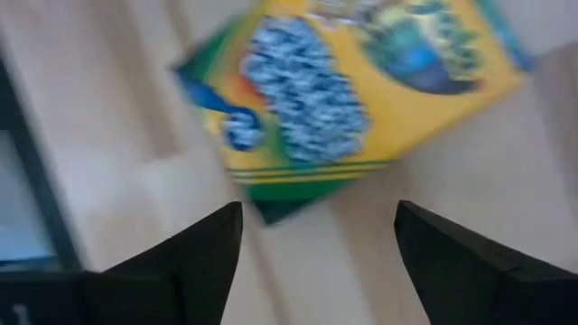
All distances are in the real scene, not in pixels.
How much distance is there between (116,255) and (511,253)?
0.18 meters

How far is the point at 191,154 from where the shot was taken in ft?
0.48

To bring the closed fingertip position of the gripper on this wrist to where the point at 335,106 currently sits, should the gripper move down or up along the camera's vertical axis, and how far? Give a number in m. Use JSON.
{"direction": "up", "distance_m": 0.038}

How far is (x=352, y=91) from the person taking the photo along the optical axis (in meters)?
0.10

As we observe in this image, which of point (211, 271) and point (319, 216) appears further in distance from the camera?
point (319, 216)

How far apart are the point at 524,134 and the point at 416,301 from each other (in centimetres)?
8.3

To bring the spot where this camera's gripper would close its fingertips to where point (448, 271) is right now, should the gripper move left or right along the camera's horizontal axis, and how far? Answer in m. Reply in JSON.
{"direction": "right", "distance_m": 0.030}

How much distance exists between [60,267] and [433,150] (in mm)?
214

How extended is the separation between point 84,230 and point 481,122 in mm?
209

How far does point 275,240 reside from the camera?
0.467 ft

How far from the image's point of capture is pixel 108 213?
0.530 ft

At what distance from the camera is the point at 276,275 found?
0.472ft

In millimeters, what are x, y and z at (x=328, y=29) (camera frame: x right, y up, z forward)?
(13, 46, 101)

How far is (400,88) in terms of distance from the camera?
0.320 ft

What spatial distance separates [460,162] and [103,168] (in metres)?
0.18

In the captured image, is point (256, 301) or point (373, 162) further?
point (256, 301)

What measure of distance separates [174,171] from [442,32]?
0.13 m

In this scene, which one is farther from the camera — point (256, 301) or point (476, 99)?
point (256, 301)

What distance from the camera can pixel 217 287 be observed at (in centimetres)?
8.0

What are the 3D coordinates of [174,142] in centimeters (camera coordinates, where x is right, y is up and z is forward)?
(-6.0, 1.1, 14.9)

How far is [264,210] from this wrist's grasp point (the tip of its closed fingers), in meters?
0.02

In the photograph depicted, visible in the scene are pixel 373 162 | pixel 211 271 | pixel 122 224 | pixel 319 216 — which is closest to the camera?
pixel 211 271

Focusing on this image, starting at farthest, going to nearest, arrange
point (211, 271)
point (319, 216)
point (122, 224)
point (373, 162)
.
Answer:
1. point (122, 224)
2. point (319, 216)
3. point (373, 162)
4. point (211, 271)

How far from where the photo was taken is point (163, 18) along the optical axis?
0.14 m

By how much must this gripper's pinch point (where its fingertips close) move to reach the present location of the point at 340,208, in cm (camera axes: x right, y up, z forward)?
(1.1, -0.2, 2.5)

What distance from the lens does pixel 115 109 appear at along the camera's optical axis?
15.5 cm

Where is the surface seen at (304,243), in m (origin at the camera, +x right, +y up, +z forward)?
(0.006, -0.038, 0.139)
